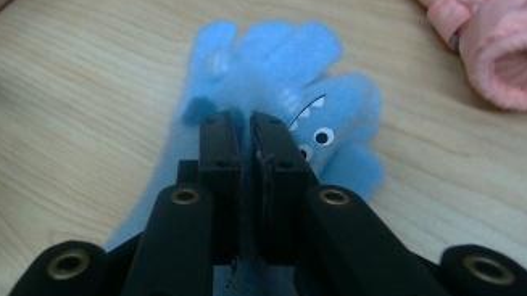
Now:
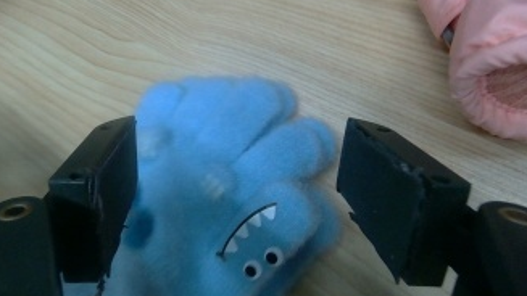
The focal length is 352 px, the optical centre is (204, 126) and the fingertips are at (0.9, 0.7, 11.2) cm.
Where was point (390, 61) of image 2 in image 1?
[409, 60]
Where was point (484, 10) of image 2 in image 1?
[492, 15]
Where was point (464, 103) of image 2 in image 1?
[481, 80]
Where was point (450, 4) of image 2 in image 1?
[457, 15]
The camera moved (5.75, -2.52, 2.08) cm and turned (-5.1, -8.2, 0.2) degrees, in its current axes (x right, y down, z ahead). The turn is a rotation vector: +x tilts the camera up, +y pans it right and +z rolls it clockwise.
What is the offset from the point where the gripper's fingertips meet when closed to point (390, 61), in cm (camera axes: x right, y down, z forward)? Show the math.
Same point in image 1: (409, 60)
Lens distortion: small
Without the rotation = (409, 60) rotated by (5.1, 8.2, -0.2) degrees = (489, 17)
Parallax in x = 489 − 390 = 99 px
Pixels from centre = 489 − 204 = 285 px
Depth = (focal length × move right − pixels from centre × move ahead) ÷ parallax = (352 × 5.75 − 285 × 2.08) ÷ 99 = (2024 − 592.8) ÷ 99 = 1431.2 ÷ 99 = 14.5 cm
Right of the camera = (x − centre x) × depth ÷ focal length = (390 − 204) × 14.5 ÷ 352 = 7.7 cm
Down from the camera = (y − centre y) × depth ÷ focal length = (61 − 126) × 14.5 ÷ 352 = -2.7 cm
Offset = (right, down, depth) − fingertips = (7.7, -2.7, 14.5) − (0.9, 0.7, 11.2) = (6.8, -3.4, 3.3) cm
Would closing now pinch that exact spot? no
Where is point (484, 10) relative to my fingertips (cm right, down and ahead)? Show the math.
Same point in image 1: (492, 15)
Lens distortion: small
Without the rotation = (492, 15) rotated by (5.1, 8.2, -0.2) degrees = (601, -42)
Parallax in x = 601 − 484 = 117 px
Pixels from centre = 601 − 204 = 397 px
Depth = (focal length × move right − pixels from centre × move ahead) ÷ parallax = (352 × 5.75 − 397 × 2.08) ÷ 117 = (2024 − 825.76) ÷ 117 = 1198.24 ÷ 117 = 10.2 cm
Right of the camera = (x − centre x) × depth ÷ focal length = (484 − 204) × 10.2 ÷ 352 = 8.1 cm
Down from the camera = (y − centre y) × depth ÷ focal length = (10 − 126) × 10.2 ÷ 352 = -3.4 cm
Offset = (right, down, depth) − fingertips = (8.1, -3.4, 10.2) − (0.9, 0.7, 11.2) = (7.2, -4.1, -1.0) cm
Would closing now pinch that exact spot? no
